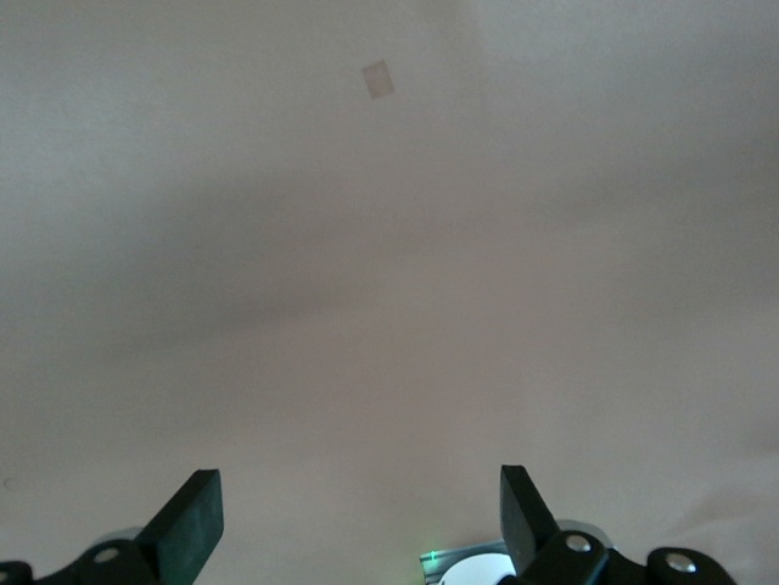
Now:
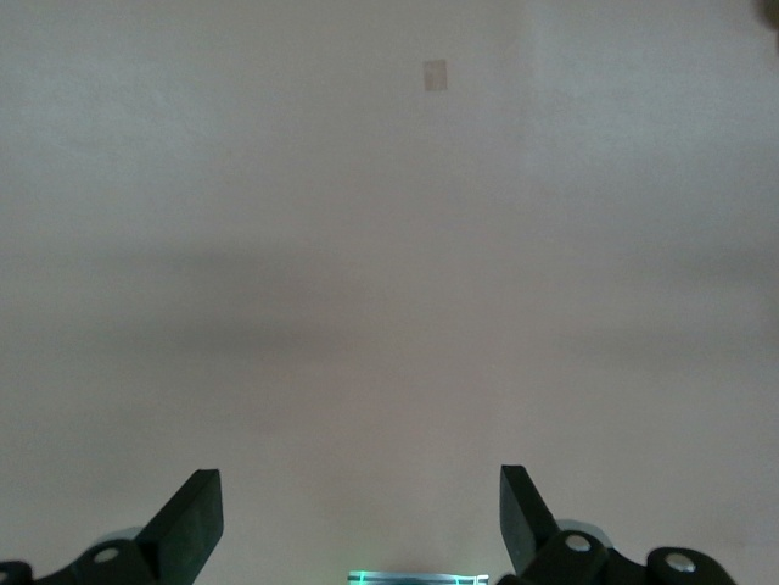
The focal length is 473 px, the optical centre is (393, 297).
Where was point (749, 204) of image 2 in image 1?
[743, 126]
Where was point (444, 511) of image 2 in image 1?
[495, 486]
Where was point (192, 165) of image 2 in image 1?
[157, 239]
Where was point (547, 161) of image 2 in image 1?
[519, 139]
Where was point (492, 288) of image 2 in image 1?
[491, 279]
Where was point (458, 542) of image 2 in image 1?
hidden
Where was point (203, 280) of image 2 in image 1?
[206, 344]
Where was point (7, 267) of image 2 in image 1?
[15, 380]
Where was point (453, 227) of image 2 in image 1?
[437, 231]
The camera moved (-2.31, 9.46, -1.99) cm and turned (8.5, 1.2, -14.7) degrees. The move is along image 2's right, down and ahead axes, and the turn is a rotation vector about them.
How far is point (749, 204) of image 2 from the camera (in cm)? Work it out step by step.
In image 1: (743, 126)
Lens distortion: small
With the camera's turn undone = (743, 126) rotated by (-8.5, -1.2, 14.7) degrees = (740, 291)
Shift in y = 291 - 204 = 87 px
Pixels from centre = 291 - 297 = -6 px
Depth = (focal length * move down - pixels from centre * move ahead) / shift = (473 * 9.46 - (-6) * (-1.99)) / 87 = (4474.58 - 11.94) / 87 = 4462.64 / 87 = 51.3 cm
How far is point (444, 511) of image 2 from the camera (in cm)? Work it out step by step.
In image 1: (495, 486)
Lens distortion: small
With the camera's turn undone = (495, 486) rotated by (-8.5, -1.2, 14.7) degrees = (428, 592)
Shift in y = 592 - 511 = 81 px
Pixels from centre = 592 - 297 = 295 px
Depth = (focal length * move down - pixels from centre * move ahead) / shift = (473 * 9.46 - 295 * (-1.99)) / 81 = (4474.58 - (-587.05)) / 81 = 5061.63 / 81 = 62.5 cm
